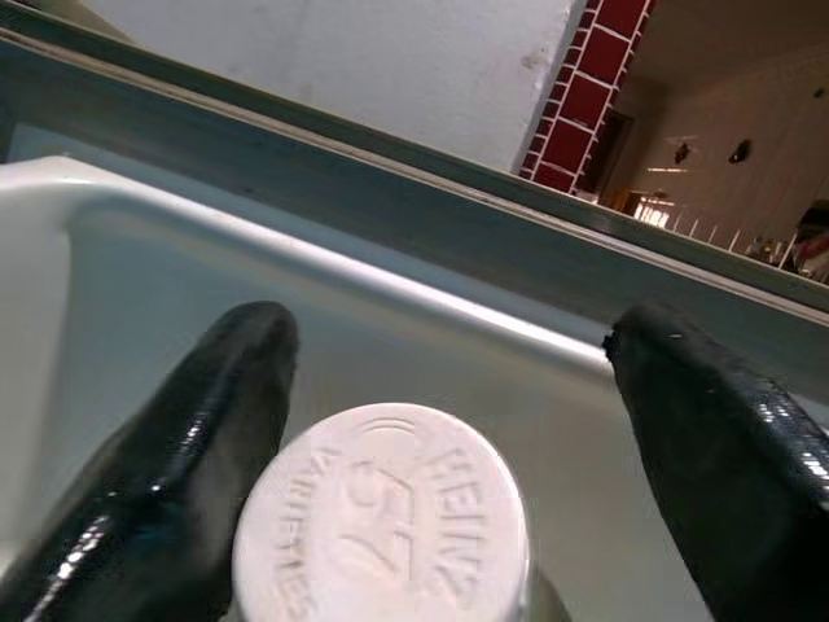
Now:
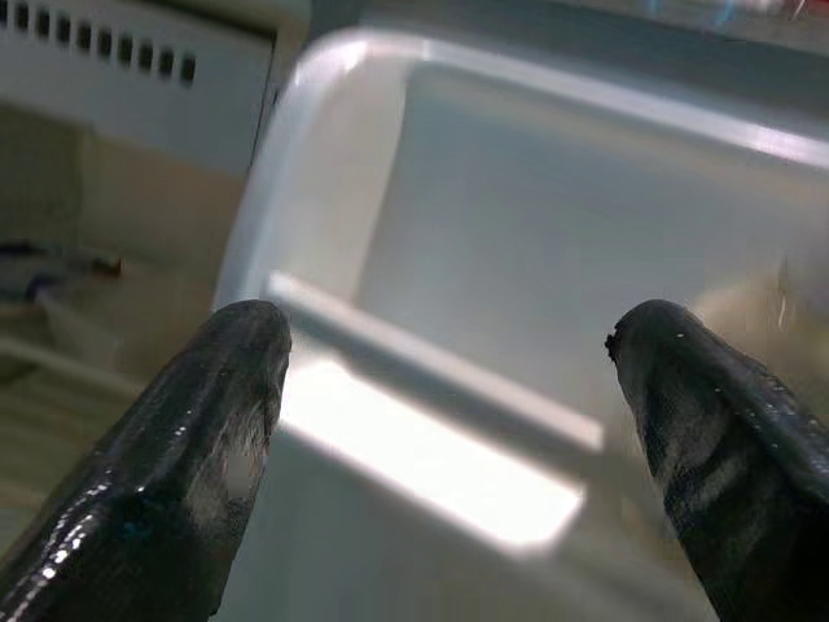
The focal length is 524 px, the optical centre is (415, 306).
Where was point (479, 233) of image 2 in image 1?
hidden
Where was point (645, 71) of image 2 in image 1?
[370, 227]
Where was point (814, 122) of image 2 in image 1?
[537, 297]
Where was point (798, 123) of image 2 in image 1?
[523, 297]
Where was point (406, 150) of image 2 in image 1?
[62, 322]
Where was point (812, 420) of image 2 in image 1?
on the gripper
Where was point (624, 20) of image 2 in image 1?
[344, 167]
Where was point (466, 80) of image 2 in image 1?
[151, 229]
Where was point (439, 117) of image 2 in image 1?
[111, 277]
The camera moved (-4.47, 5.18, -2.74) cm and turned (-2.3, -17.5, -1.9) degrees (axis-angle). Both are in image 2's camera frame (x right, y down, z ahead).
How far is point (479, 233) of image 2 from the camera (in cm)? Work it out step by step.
In image 1: hidden, so can't triangulate
Depth by eye ~ 18.7 cm
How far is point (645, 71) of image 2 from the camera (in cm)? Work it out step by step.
In image 1: (370, 227)
Lens distortion: small
With the camera's turn undone = (370, 227) rotated by (2.3, 17.5, 1.9) degrees = (535, 204)
Parallax in y = 204 - 71 = 133 px
Pixels from centre = 204 - 306 = -102 px
Depth = (focal length * move down - pixels from centre * move ahead) / parallax = (524 * 5.18 - (-102) * (-2.74)) / 133 = (2714.32 - 279.48) / 133 = 2434.84 / 133 = 18.3 cm
